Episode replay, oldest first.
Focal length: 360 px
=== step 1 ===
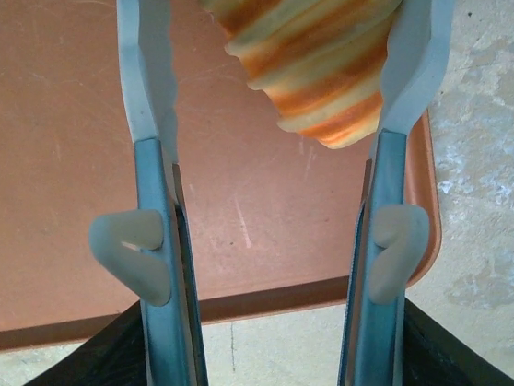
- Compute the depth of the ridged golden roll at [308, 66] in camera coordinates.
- 4.8 inches
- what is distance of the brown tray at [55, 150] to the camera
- 7.7 inches
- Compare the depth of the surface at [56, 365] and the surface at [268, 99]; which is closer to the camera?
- The surface at [56, 365]
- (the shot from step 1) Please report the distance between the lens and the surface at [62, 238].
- 8.6 inches
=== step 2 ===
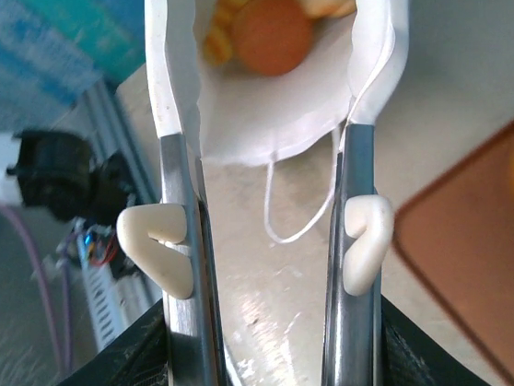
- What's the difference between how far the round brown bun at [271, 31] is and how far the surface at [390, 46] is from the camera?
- 13.1 inches
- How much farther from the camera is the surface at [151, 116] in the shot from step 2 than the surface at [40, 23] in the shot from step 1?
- 15.5 inches
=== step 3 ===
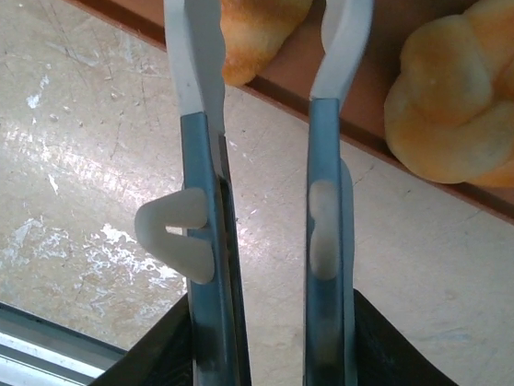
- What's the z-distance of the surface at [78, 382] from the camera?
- 9.6 inches
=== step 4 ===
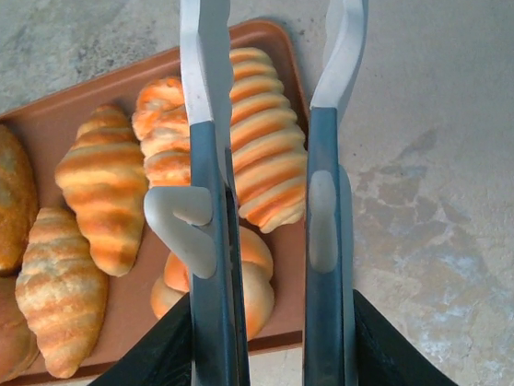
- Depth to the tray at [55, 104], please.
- 14.7 inches
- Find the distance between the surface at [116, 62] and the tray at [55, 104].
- 3.1 inches
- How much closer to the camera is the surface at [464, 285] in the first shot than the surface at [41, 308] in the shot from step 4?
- 3.2 inches
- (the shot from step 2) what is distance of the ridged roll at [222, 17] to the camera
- 17.1 inches
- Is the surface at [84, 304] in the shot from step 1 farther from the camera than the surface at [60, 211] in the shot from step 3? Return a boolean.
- True
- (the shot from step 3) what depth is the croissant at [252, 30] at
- 6.5 inches
